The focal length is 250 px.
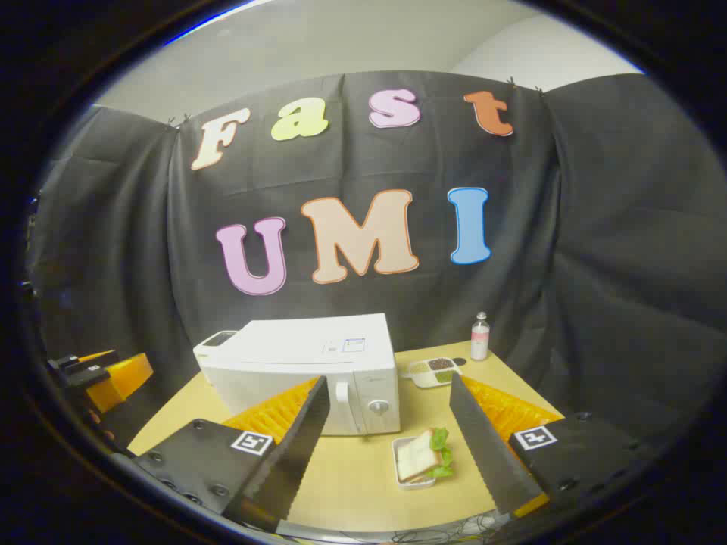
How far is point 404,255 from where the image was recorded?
0.806 m

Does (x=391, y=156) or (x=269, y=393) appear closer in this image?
(x=269, y=393)

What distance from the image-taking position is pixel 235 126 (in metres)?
0.707

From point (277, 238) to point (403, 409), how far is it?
2.382 ft

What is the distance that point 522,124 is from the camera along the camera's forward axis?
0.661 m

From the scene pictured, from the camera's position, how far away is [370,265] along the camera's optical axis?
817 millimetres

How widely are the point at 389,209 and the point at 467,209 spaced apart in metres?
0.275

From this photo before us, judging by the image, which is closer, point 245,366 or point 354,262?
point 245,366

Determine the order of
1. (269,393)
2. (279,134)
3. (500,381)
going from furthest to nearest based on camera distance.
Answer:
(279,134), (500,381), (269,393)

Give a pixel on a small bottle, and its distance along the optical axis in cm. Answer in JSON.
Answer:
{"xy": [480, 336], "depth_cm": 69.7}

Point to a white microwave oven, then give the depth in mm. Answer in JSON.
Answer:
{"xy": [307, 367], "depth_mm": 432}

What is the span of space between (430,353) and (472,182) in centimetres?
72.3

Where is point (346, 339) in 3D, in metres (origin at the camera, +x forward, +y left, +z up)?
(0.538, 0.041, -0.174)

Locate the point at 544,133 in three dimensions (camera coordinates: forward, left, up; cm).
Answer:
(63.8, -75.5, 69.9)

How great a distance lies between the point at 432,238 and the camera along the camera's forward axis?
0.792 metres

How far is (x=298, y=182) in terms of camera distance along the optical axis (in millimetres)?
764

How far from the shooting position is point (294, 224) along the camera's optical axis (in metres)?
0.792

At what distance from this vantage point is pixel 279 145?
735 mm

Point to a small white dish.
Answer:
(418, 485)

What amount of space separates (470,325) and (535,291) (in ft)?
1.064
